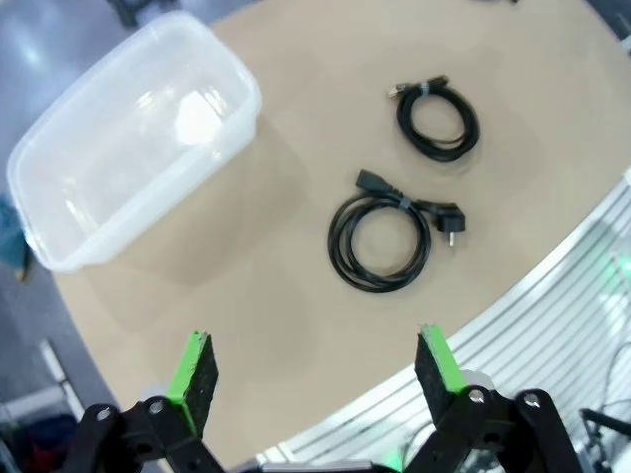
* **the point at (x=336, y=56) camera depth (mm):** 503
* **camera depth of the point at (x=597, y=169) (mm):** 474
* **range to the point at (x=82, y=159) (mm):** 464
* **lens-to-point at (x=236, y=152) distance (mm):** 468
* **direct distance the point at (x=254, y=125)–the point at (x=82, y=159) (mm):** 279
